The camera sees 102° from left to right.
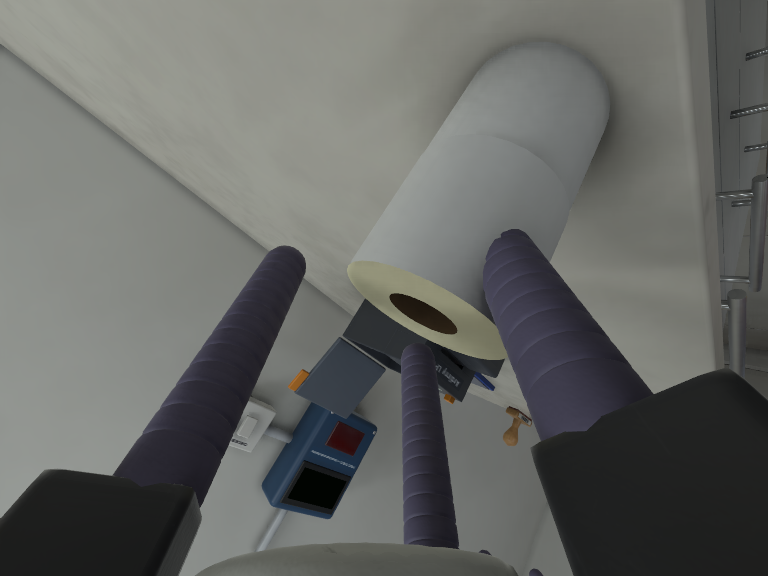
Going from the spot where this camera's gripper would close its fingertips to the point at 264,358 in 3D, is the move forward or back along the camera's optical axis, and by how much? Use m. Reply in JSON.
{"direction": "back", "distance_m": 0.052}

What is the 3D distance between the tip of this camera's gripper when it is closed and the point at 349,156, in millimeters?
124

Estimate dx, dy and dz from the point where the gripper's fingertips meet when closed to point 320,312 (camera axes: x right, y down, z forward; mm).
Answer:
(-149, 61, 576)

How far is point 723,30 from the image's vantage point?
0.325 metres

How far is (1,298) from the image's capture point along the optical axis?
423mm

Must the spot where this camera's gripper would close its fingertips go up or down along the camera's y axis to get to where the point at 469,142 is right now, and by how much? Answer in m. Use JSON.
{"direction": "up", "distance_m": 0.039}

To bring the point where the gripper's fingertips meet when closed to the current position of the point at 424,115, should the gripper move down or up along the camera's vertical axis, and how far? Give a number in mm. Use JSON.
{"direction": "up", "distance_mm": 83}

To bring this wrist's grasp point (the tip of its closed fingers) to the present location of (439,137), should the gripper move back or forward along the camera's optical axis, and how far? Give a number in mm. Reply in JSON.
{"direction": "back", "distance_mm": 32}

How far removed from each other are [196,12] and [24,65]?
458 millimetres

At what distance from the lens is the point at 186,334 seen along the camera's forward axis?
1.834ft

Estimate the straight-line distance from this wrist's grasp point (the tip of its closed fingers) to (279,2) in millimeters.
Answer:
141

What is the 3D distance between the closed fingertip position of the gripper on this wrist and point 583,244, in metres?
0.119

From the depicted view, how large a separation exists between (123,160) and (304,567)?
0.641m

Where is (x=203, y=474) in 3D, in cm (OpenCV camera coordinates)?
(-3.5, 3.6, 6.1)

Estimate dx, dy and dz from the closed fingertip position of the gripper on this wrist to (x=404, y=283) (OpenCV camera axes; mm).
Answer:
(2, 3, -54)

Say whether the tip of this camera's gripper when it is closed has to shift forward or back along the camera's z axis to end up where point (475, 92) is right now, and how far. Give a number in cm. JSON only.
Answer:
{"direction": "back", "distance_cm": 3.0}

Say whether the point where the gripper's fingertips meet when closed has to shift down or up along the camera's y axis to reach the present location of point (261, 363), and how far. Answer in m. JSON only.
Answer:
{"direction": "down", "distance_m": 0.026}

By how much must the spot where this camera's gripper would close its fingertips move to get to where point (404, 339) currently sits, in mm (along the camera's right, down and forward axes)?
(21, 69, 249)

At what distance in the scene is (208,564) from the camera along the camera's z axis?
0.618 metres

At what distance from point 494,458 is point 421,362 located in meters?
1.340
